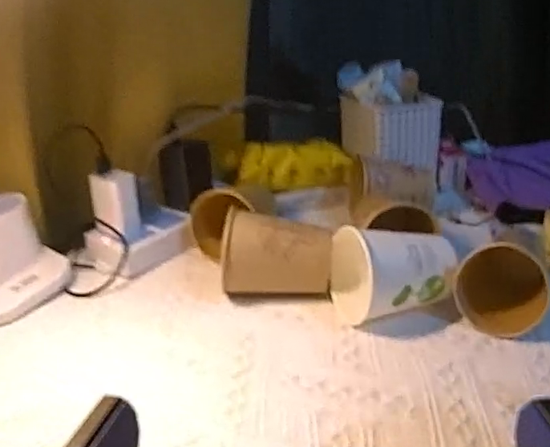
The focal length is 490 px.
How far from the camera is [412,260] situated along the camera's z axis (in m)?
0.341

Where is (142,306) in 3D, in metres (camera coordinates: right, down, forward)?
(-0.112, 0.067, 0.397)

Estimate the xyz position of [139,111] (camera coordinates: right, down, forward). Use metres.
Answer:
(-0.137, -0.114, 0.475)

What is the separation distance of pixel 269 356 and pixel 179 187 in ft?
0.742

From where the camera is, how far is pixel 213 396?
0.298m

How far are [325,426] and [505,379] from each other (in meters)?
0.129

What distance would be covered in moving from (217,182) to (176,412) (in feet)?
1.059

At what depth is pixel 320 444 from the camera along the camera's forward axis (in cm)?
25.8

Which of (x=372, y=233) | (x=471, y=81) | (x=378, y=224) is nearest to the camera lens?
(x=372, y=233)

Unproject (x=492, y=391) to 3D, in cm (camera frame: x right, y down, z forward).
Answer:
(14.1, 10.8, 28.4)

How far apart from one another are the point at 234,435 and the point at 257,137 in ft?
1.411

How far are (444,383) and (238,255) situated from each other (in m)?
0.176

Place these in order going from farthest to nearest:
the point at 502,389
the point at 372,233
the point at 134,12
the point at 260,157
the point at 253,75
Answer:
1. the point at 253,75
2. the point at 260,157
3. the point at 134,12
4. the point at 372,233
5. the point at 502,389

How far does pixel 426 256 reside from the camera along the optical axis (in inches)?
13.65

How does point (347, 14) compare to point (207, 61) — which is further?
point (347, 14)

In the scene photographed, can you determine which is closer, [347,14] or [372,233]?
[372,233]

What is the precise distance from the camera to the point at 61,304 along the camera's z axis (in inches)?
15.80

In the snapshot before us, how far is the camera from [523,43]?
3.416 feet

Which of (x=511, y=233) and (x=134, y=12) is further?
(x=511, y=233)

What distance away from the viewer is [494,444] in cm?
24.4

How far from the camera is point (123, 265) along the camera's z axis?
0.424 meters

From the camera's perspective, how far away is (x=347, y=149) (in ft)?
1.997

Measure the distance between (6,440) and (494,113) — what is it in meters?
1.226
